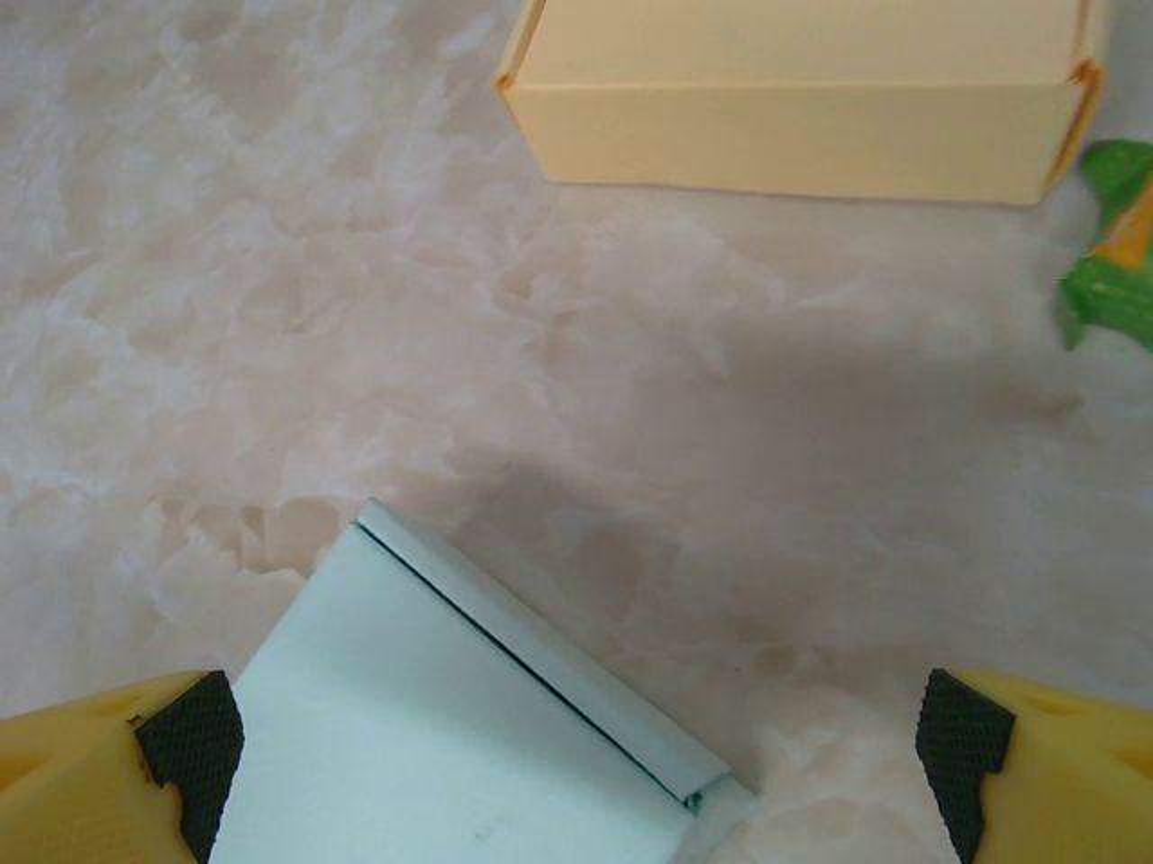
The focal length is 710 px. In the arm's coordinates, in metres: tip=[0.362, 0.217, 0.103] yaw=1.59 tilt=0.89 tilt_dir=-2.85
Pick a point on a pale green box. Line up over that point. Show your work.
Pale green box: pixel (453, 738)
Spot straight below the gripper: (689, 717)
Error right in the picture ~ -0.043 m
Error up in the picture ~ -0.004 m
Picture right, in the arm's axes = (cos(yaw), sin(yaw)) = (cos(1.59), sin(1.59)) = (-0.019, 1.000)
Picture up, in the arm's axes = (-sin(yaw), cos(yaw)) = (-1.000, -0.019)
Move = error right * picture right + error up * picture up = -0.043 * (-0.019, 1.000) + (-0.004) * (-1.000, -0.019) = (0.005, -0.043) m
Target = tip + move = (0.362, 0.217) + (0.005, -0.043) = (0.367, 0.174) m
Length of the move = sqrt(0.005**2 + (-0.043)**2) = 0.043 m
Lined up before moving (within 0.02 m)? 0.043 >= 0.02, so no
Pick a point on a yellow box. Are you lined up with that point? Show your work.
Yellow box: pixel (802, 92)
Spot straight below the gripper: (689, 717)
Error right in the picture ~ 0.045 m
Error up in the picture ~ 0.143 m
Picture right, in the arm's axes = (cos(yaw), sin(yaw)) = (cos(1.59), sin(1.59)) = (-0.019, 1.000)
Picture up, in the arm's axes = (-sin(yaw), cos(yaw)) = (-1.000, -0.019)
Move = error right * picture right + error up * picture up = 0.045 * (-0.019, 1.000) + 0.143 * (-1.000, -0.019) = (-0.144, 0.042) m
Target = tip + move = (0.362, 0.217) + (-0.144, 0.042) = (0.218, 0.259) m
Length of the move = sqrt((-0.144)**2 + 0.042**2) = 0.150 m
Lined up (within 0.02 m)? 0.150 >= 0.02, so no
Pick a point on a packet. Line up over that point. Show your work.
Packet: pixel (1117, 252)
Spot straight below the gripper: (689, 717)
Error right in the picture ~ 0.107 m
Error up in the picture ~ 0.096 m
Picture right, in the arm's axes = (cos(yaw), sin(yaw)) = (cos(1.59), sin(1.59)) = (-0.019, 1.000)
Picture up, in the arm's axes = (-sin(yaw), cos(yaw)) = (-1.000, -0.019)
Move = error right * picture right + error up * picture up = 0.107 * (-0.019, 1.000) + 0.096 * (-1.000, -0.019) = (-0.098, 0.105) m
Target = tip + move = (0.362, 0.217) + (-0.098, 0.105) = (0.264, 0.322) m
Length of the move = sqrt((-0.098)**2 + 0.105**2) = 0.144 m
Lined up before moving (within 0.02 m)? 0.144 >= 0.02, so no
